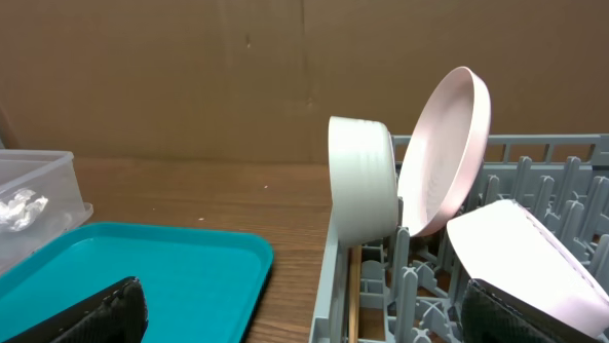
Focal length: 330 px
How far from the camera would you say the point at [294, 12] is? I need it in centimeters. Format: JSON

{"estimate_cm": 53.7}

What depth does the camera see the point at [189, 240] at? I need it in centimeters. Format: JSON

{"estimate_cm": 42.7}

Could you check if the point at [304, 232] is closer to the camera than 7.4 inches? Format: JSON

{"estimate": false}

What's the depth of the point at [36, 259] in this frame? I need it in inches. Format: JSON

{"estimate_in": 15.7}

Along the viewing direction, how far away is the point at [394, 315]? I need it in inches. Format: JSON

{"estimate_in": 11.9}

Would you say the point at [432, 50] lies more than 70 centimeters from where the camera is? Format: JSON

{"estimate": false}

